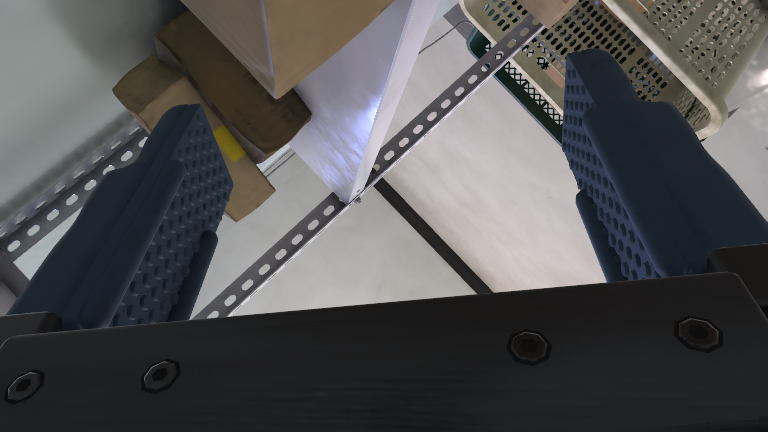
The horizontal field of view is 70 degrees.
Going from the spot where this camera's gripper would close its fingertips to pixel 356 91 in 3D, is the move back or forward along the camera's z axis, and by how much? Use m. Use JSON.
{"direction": "forward", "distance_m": 0.329}

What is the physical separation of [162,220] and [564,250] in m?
2.74

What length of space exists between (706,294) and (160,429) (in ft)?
0.21

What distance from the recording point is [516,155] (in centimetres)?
238.3

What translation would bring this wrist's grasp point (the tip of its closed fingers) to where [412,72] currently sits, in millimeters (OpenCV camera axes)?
(132, -641, 2415)

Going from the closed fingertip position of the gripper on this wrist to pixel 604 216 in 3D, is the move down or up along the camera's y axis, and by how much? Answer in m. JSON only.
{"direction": "down", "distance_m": 0.025}

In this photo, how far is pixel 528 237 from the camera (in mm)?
2912

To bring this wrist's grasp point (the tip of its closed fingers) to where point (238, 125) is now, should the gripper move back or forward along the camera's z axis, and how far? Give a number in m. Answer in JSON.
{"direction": "forward", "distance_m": 0.455}

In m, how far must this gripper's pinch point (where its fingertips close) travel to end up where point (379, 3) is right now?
0.15

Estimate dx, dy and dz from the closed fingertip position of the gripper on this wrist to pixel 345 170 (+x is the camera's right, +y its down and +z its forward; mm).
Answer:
(-50, -34, 564)

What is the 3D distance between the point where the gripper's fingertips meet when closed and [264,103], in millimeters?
490

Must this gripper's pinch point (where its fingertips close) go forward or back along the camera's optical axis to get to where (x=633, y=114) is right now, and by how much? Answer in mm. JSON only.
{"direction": "back", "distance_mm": 42}

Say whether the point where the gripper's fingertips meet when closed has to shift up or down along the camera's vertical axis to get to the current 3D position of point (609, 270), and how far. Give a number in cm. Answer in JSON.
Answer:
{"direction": "down", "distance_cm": 3.6}

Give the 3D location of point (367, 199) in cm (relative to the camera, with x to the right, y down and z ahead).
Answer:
(-12.3, -12.3, 413.8)

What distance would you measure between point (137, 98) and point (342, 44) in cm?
40.3

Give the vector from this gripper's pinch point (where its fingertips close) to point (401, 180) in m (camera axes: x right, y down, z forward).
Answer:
(0.122, -0.224, 3.724)

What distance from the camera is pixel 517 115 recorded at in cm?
215.1

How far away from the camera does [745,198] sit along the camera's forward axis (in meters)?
0.09

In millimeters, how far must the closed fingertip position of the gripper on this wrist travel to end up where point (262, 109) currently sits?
489

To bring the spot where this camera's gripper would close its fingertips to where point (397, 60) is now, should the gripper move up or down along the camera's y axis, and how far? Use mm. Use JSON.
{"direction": "up", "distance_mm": 83}
